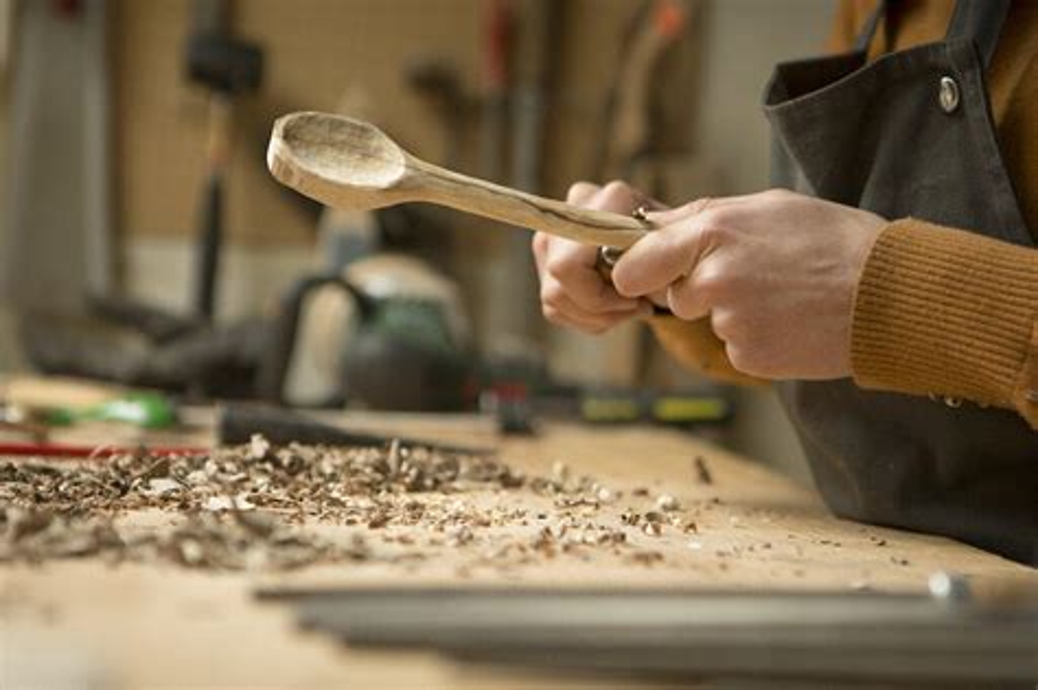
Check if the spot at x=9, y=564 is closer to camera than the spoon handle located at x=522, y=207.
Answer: Yes
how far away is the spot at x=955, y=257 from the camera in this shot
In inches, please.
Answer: 41.6 inches
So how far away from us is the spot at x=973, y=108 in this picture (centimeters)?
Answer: 116.5 centimeters
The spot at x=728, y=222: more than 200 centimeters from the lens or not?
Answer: No
